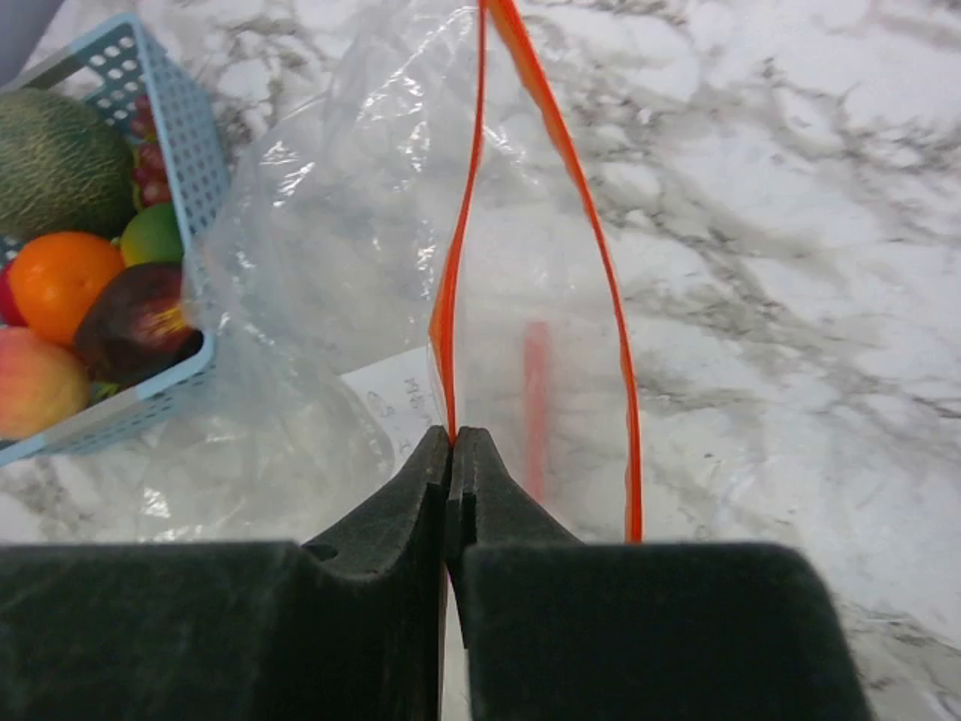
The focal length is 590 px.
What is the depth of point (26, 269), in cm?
38.8
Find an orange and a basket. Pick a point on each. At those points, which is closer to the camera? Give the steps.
Orange: pixel (62, 271), depth ≈ 38.6 cm
Basket: pixel (131, 45), depth ≈ 45.5 cm
Comparison: 38.6 < 45.5
Closer to the camera: orange
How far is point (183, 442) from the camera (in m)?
0.461
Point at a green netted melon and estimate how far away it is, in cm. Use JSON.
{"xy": [65, 161], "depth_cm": 41.9}
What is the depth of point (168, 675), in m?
0.030
